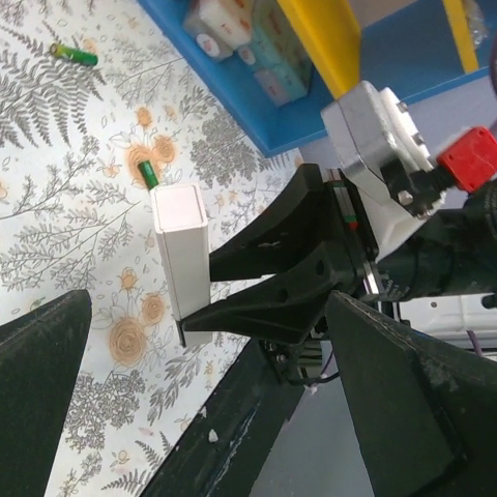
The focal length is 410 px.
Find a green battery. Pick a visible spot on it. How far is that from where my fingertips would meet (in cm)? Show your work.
Where the fingertips would meet: at (208, 301), depth ≈ 14.9 cm
Green battery: at (60, 51), depth ≈ 34.2 cm
Ahead = object depth - fingertip depth = 34.2 - 14.9 = 19.3 cm
Right of the fingertips ≈ -12.8 cm
Down from the fingertips ≈ -18.9 cm
Total distance = √(ahead² + right² + down²) = √(19.3² + (-12.8)² + (-18.9)²) = 29.9 cm
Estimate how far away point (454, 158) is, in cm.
15.0
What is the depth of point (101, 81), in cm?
38.4
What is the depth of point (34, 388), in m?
0.104
